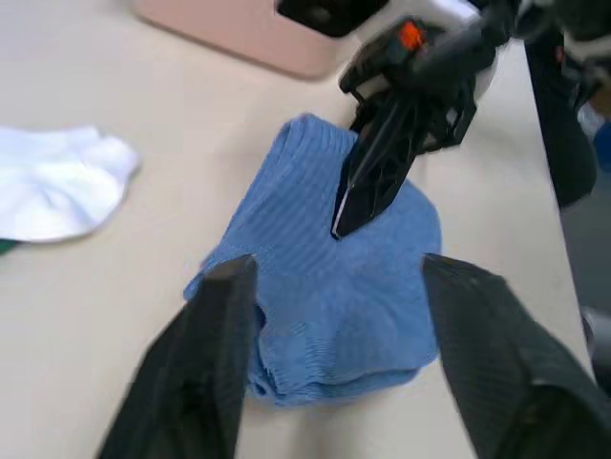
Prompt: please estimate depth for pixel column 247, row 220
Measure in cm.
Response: I'd estimate 13.6 centimeters.

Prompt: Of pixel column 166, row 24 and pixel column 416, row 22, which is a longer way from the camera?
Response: The more distant is pixel column 166, row 24.

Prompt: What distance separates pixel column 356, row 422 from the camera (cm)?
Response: I'd estimate 14.2 centimeters.

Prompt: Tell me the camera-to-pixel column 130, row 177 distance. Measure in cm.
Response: About 21.6 centimeters.

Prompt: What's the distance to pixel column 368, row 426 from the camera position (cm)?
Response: I'd estimate 14.2 centimeters.

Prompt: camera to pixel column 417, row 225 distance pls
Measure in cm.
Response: Looks like 16.7 centimeters.

